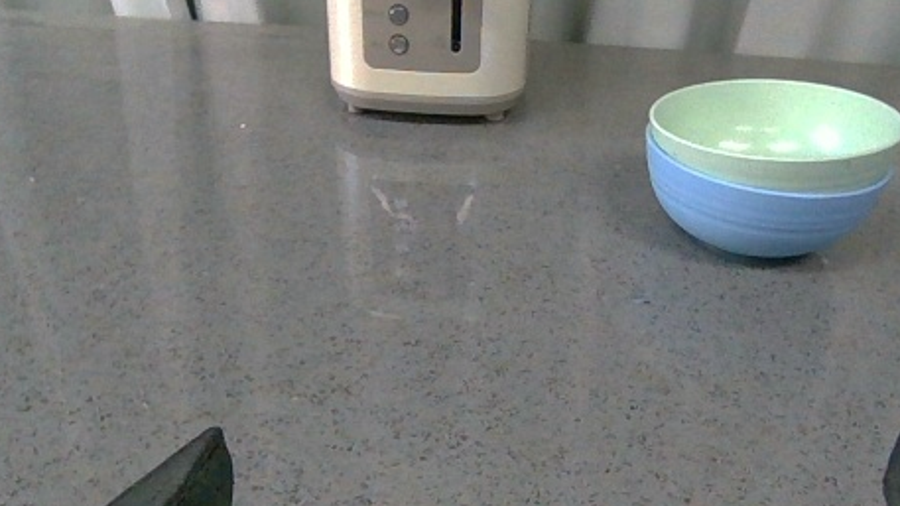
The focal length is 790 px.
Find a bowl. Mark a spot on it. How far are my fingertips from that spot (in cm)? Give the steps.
Where the fingertips would meet: pixel (547, 458), depth ≈ 10.2 cm
Bowl: pixel (751, 132), depth ≈ 47.6 cm
Ahead = object depth − fingertip depth = 47.6 − 10.2 = 37.4 cm
Right of the fingertips ≈ 15.7 cm
Down from the fingertips ≈ -11.9 cm
Straight-line distance = √(ahead² + right² + down²) = √(37.4² + 15.7² + (-11.9)²) = 42.3 cm
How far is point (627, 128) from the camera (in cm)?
61.2
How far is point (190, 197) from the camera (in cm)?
48.5
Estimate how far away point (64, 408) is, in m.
0.316
